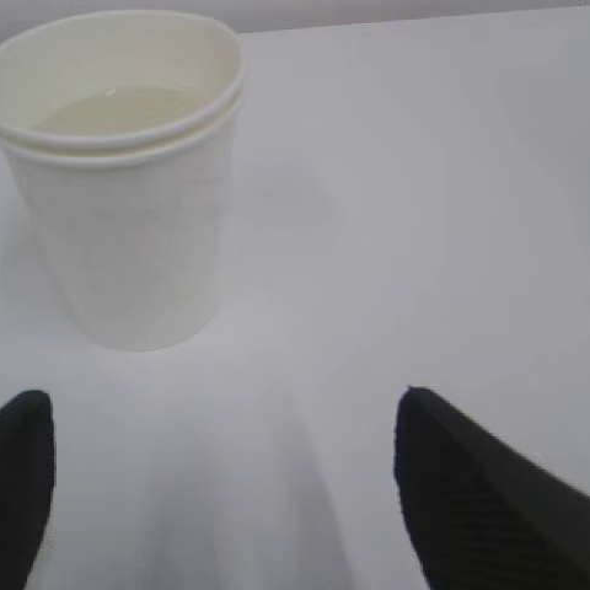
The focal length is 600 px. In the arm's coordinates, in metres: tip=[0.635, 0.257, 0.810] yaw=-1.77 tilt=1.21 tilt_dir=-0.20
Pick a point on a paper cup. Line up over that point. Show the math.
Paper cup: at (116, 184)
Spot straight below the gripper: (218, 546)
Gap right in the picture ≈ -0.027 m
Gap up in the picture ≈ 0.051 m
Picture right, in the arm's axes = (cos(yaw), sin(yaw)) = (cos(-1.77), sin(-1.77)) = (-0.198, -0.980)
Picture up, in the arm's axes = (-sin(yaw), cos(yaw)) = (0.980, -0.198)
Move = gap right × picture right + gap up × picture up = -0.027 × (-0.198, -0.980) + 0.051 × (0.980, -0.198) = (0.055, 0.016) m
Goal = tip + move = (0.635, 0.257) + (0.055, 0.016) = (0.690, 0.273) m
Length of the move = √(0.055² + 0.016²) = 0.057 m
Already lined up (within 0.02 m)? 0.057 ≥ 0.02, so no
